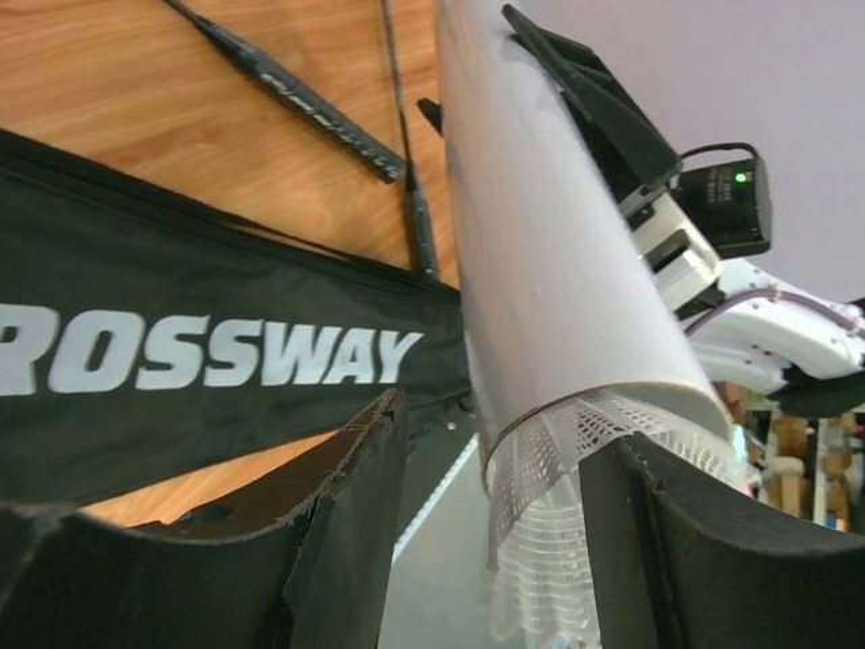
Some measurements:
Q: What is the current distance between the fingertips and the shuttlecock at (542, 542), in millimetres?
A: 37 millimetres.
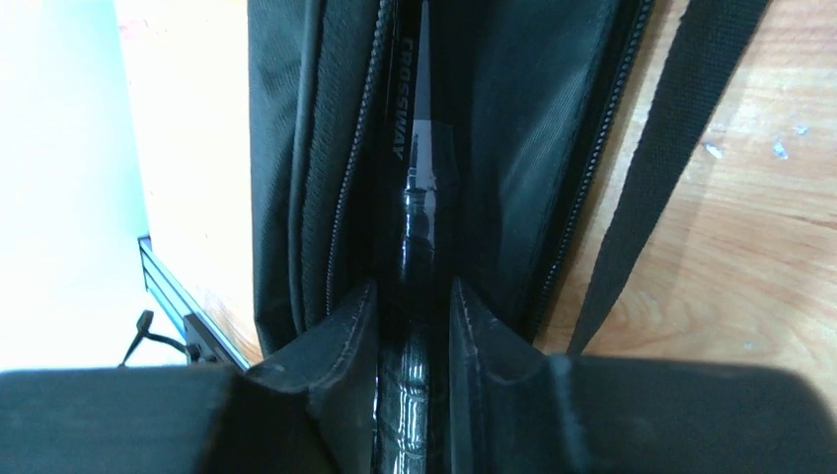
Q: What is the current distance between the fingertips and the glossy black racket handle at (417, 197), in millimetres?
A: 42 millimetres.
